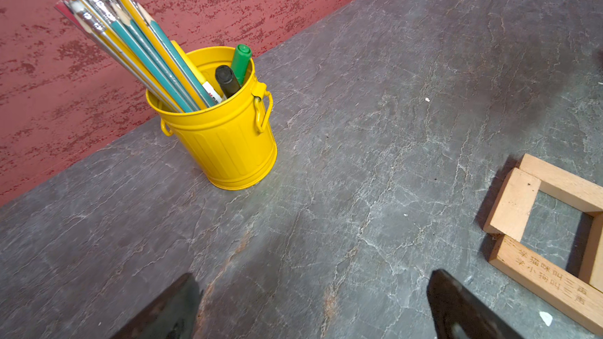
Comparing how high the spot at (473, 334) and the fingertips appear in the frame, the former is lower.
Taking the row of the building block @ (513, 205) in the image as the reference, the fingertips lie below it.
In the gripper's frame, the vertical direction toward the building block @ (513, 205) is down.
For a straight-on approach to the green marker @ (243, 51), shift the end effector 62 millimetres to the left and 66 millimetres up.
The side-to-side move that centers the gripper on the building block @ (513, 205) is 191 millimetres to the right.
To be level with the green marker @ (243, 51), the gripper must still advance 159 millimetres.
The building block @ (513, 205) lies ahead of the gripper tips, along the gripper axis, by 115 millimetres.
